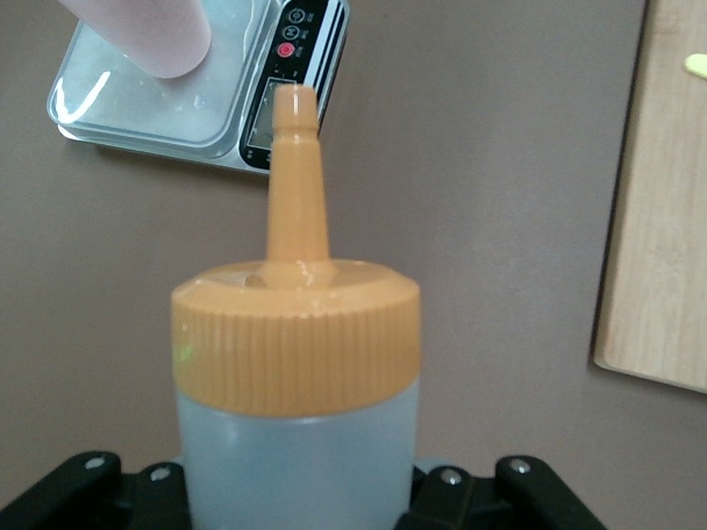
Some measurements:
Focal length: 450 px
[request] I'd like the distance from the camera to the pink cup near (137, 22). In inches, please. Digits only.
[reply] 9.8
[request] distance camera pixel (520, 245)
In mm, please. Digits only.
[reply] 290
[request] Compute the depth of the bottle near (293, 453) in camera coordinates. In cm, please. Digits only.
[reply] 7.5
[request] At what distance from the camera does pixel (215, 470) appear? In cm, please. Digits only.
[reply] 8.1
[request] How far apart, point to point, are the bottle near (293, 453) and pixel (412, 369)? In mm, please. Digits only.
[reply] 142
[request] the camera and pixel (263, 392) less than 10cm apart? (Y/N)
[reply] Y.
